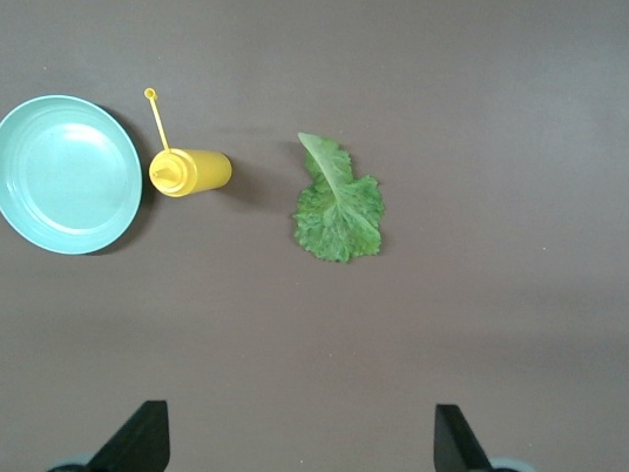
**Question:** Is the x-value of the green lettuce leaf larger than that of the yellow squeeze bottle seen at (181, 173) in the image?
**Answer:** yes

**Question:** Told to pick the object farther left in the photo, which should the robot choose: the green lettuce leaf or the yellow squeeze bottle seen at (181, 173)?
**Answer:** the yellow squeeze bottle

